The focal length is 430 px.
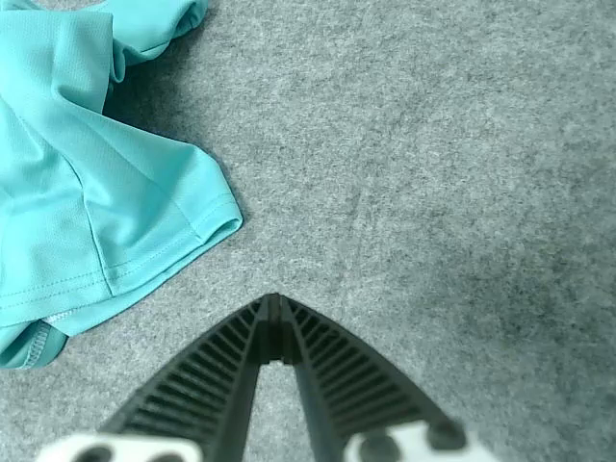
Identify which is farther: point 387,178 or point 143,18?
point 143,18

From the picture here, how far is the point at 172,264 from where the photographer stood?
9.97 inches

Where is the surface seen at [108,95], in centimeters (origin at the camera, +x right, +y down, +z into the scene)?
(-13.3, -9.1, 29.3)

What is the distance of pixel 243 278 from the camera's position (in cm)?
24.3

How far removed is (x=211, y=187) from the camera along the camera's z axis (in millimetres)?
253

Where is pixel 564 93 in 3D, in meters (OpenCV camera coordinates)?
(0.131, -0.070, 0.221)

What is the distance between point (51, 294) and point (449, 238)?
0.715 ft

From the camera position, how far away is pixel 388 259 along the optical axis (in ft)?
0.737

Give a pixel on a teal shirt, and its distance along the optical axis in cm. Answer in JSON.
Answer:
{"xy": [87, 192], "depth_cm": 24.0}

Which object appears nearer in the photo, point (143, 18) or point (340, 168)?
point (340, 168)

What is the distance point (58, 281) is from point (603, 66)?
0.311m

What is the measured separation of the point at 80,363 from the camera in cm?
25.6

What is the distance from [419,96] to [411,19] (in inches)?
1.95

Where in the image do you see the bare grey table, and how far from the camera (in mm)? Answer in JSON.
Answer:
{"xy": [433, 173], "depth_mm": 229}

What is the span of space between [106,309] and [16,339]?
52 millimetres

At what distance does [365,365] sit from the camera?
98 millimetres

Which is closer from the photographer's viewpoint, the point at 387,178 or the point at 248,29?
the point at 387,178

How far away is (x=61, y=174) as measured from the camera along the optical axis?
0.247 meters

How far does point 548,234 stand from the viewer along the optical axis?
20.9cm
